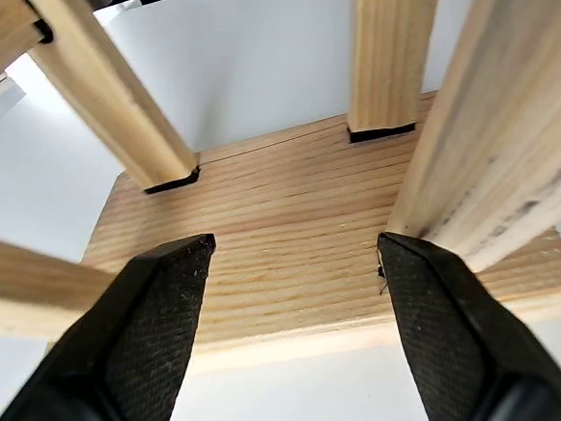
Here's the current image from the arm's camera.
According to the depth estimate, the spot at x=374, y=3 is 14.9 cm from the camera.
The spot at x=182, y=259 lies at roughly 7.8 cm from the camera.
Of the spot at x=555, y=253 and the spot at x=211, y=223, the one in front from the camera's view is the spot at x=555, y=253.
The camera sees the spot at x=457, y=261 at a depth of 6.5 cm.
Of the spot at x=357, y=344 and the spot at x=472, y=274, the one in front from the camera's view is the spot at x=472, y=274.
